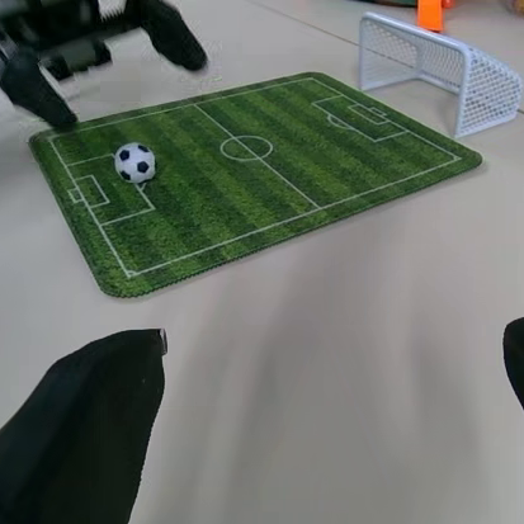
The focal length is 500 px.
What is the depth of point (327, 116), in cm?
35.2
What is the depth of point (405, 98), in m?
0.380
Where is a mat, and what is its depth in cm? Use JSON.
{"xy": [287, 176], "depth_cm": 29.1}
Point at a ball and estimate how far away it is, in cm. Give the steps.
Location: (133, 161)
Endpoints: (114, 163), (155, 163)
Size in pixels = 155 - 114 = 41 px
Physical size ≈ 2.3 cm
Depth = focal length × physical size / size in pixels = 500 × 2.3 / 41 = 28.0 cm
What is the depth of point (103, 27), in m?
0.295
